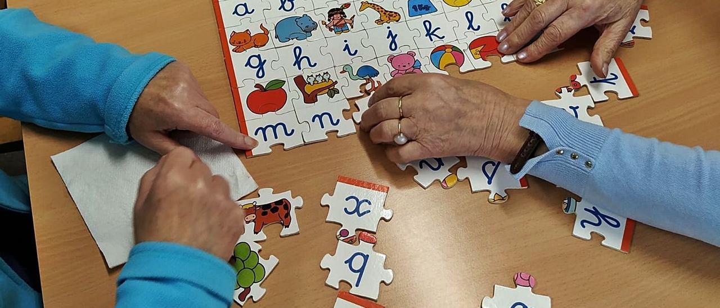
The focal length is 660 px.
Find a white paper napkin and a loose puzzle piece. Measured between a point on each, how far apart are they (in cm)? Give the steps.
White paper napkin: pixel (120, 182), depth: about 59.2 cm
Loose puzzle piece: pixel (490, 179), depth: about 60.7 cm
Gap in the image plane: about 33.4 cm
Depth gap = 60.7 - 59.2 = 1.5 cm
Distance = sqrt(gap in the image plane^2 + depth gap^2) = sqrt(33.4^2 + 1.5^2) = 33.4 cm
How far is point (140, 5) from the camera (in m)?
0.685
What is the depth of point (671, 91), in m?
0.647
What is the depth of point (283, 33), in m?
0.669
